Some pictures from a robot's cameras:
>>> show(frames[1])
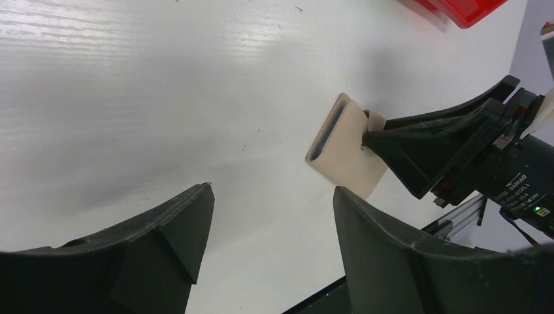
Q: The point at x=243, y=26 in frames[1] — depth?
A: 0.199 m.
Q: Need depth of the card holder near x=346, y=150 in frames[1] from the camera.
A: 0.293 m.
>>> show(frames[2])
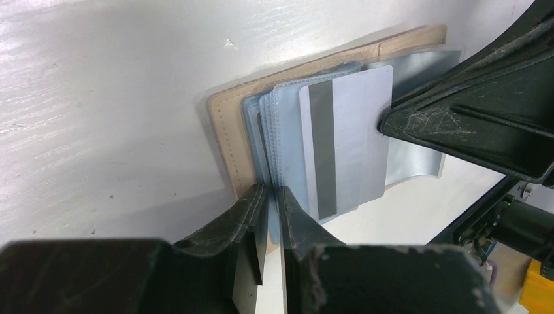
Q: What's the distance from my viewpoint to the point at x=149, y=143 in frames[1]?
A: 0.179 m.
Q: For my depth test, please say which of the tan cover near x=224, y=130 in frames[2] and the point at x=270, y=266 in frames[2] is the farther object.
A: The point at x=270, y=266 in frames[2].
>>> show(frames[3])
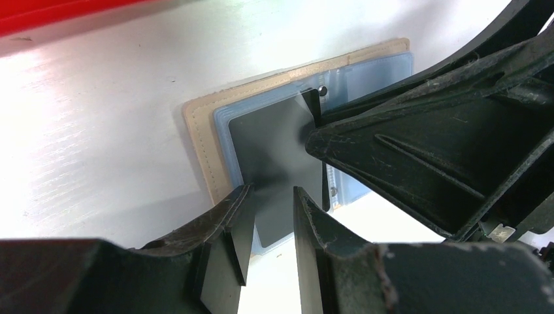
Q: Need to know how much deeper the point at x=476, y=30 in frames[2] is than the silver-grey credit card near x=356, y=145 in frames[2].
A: 0.057 m.
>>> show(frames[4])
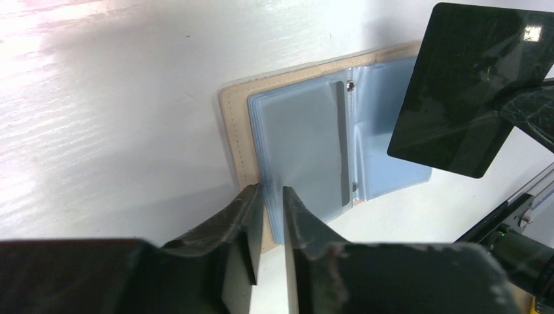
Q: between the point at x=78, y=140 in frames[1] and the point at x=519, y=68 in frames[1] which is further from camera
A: The point at x=519, y=68 in frames[1].
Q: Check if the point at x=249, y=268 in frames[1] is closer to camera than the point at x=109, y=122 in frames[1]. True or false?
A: False.
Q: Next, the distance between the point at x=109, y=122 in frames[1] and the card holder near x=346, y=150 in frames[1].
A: 0.212 m.
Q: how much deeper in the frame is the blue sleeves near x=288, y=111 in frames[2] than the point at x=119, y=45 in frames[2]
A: 0.034 m.
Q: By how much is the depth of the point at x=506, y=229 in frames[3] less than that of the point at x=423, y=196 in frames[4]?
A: 0.145 m.
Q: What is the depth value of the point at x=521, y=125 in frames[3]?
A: 0.102 m.
